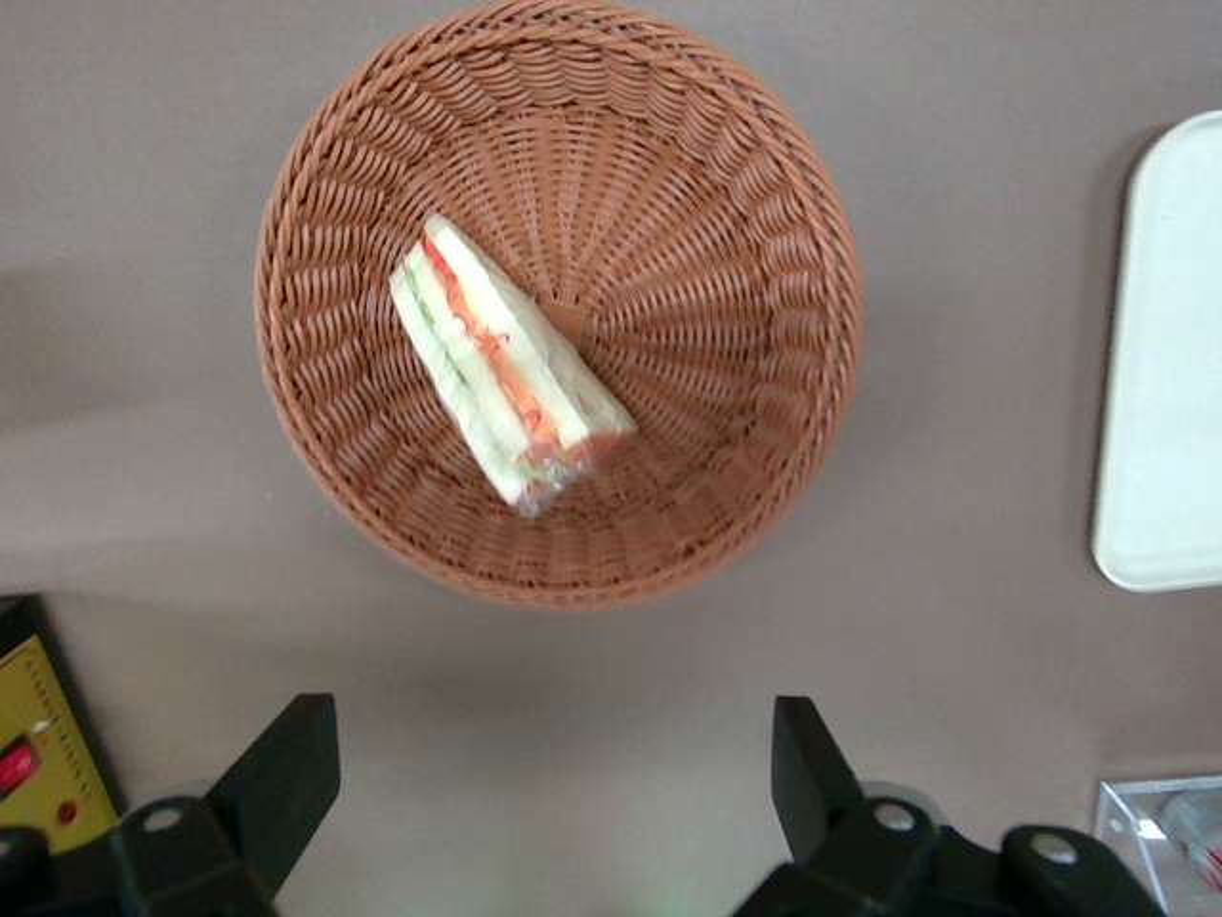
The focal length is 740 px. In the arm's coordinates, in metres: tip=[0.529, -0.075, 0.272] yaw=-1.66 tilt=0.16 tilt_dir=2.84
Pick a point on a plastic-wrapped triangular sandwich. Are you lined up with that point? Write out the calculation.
Plastic-wrapped triangular sandwich: pixel (531, 411)
Where the gripper would land: (607, 408)
Gap right in the image: about -0.027 m
Gap up in the image: about 0.028 m
Image right, in the arm's axes = (cos(yaw), sin(yaw)) = (cos(-1.66), sin(-1.66)) = (-0.089, -0.996)
Image up, in the arm's axes = (-sin(yaw), cos(yaw)) = (0.996, -0.089)
Move = gap right * image right + gap up * image up = -0.027 * (-0.089, -0.996) + 0.028 * (0.996, -0.089) = (0.030, 0.024) m
Goal = tip + move = (0.529, -0.075) + (0.030, 0.024) = (0.559, -0.051) m
Distance to move = sqrt(0.030^2 + 0.024^2) = 0.038 m
Lined up (within 0.02 m)? 0.038 >= 0.02, so no
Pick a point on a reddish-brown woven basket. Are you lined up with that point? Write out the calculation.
Reddish-brown woven basket: pixel (631, 172)
Where the gripper would land: (607, 408)
Gap right in the image: about 0.014 m
Gap up in the image: about 0.125 m
Image right, in the arm's axes = (cos(yaw), sin(yaw)) = (cos(-1.66), sin(-1.66)) = (-0.089, -0.996)
Image up, in the arm's axes = (-sin(yaw), cos(yaw)) = (0.996, -0.089)
Move = gap right * image right + gap up * image up = 0.014 * (-0.089, -0.996) + 0.125 * (0.996, -0.089) = (0.123, -0.025) m
Goal = tip + move = (0.529, -0.075) + (0.123, -0.025) = (0.652, -0.100) m
Distance to move = sqrt(0.123^2 + (-0.025)^2) = 0.126 m
Lined up (within 0.02 m)? 0.126 >= 0.02, so no
